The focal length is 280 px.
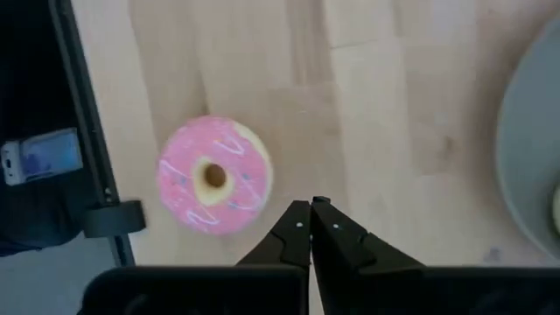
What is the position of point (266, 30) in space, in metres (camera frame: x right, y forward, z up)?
(-0.010, 0.195, 0.088)

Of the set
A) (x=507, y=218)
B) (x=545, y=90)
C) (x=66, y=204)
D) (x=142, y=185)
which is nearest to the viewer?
(x=545, y=90)

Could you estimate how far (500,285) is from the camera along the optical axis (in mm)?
35

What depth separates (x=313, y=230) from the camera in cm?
8.8

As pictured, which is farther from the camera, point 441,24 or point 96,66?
point 96,66

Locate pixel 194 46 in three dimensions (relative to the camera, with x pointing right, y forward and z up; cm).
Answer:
(-6.2, 20.3, 8.0)

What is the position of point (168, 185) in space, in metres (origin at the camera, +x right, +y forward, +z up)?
(-0.076, 0.192, -0.019)

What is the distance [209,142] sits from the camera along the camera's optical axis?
0.604 ft

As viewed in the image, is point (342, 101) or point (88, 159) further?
point (88, 159)

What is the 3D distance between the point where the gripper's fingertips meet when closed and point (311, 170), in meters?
0.097

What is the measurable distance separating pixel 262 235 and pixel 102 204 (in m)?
0.137

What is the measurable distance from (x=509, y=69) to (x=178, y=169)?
0.221m

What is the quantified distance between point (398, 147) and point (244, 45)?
0.420 feet

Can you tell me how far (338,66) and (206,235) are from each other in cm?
16.2

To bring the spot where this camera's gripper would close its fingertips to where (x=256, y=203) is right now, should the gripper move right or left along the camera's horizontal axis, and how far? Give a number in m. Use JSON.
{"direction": "left", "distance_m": 0.027}

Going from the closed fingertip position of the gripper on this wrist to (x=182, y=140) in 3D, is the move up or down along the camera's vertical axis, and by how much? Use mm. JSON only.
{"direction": "up", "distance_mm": 30}

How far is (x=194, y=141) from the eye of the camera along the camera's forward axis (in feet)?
0.608

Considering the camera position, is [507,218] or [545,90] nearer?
[545,90]

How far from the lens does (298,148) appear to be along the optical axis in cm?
20.5

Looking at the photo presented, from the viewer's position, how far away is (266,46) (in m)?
0.196

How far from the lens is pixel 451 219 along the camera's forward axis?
7.78 inches

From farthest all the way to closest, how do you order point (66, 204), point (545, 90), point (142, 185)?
point (66, 204) → point (142, 185) → point (545, 90)

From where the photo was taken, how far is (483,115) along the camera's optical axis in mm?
184

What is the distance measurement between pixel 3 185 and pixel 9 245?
0.111 metres

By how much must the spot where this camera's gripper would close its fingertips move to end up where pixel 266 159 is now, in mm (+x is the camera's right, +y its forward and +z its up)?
(-20, 80, 18)

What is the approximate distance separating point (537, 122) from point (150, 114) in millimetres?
256

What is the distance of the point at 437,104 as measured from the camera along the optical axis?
0.611 feet
